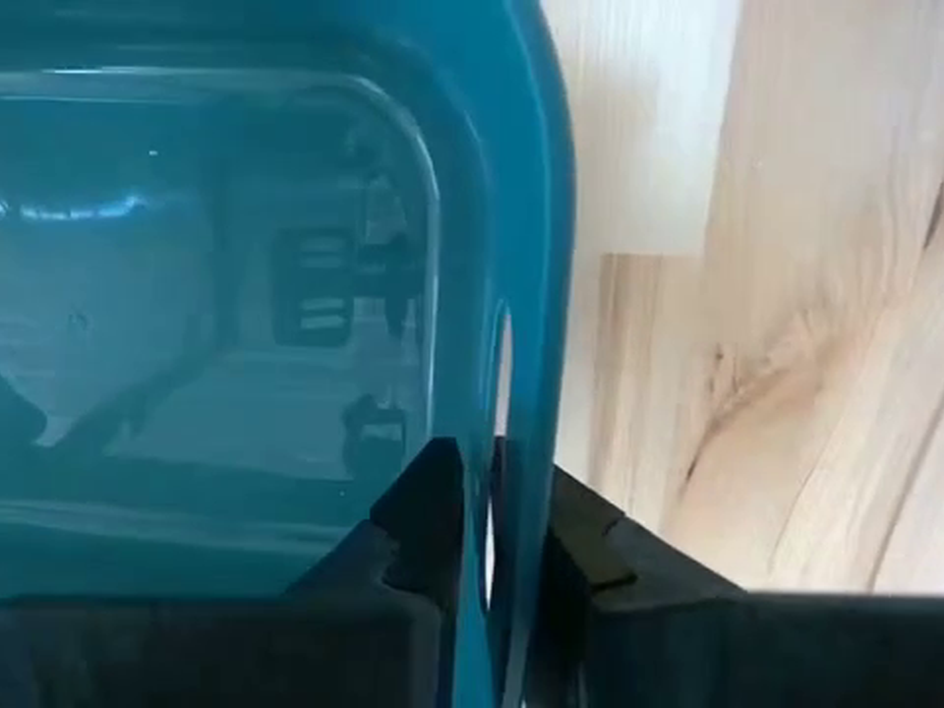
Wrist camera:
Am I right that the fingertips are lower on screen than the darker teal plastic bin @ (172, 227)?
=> yes
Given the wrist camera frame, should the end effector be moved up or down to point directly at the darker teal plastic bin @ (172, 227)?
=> up
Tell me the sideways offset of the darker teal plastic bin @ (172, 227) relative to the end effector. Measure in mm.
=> 67 to the left
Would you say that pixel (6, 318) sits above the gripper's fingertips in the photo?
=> yes
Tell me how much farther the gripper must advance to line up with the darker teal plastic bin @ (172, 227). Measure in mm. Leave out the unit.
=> 57
